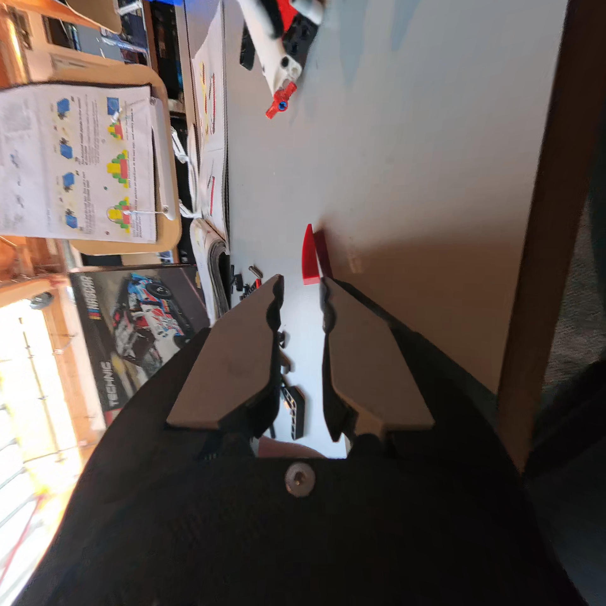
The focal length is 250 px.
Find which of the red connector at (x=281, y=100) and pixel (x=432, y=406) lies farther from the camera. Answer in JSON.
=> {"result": "red connector at (x=281, y=100)"}
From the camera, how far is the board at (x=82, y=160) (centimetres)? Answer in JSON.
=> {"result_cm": 49.8}
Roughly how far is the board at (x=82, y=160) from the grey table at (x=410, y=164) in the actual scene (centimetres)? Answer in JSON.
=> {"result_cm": 66.2}
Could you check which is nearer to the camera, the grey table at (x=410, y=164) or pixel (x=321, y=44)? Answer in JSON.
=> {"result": "grey table at (x=410, y=164)"}
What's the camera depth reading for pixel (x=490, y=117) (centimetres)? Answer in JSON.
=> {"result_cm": 7.0}
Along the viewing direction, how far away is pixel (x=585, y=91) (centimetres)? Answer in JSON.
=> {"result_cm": 5.8}
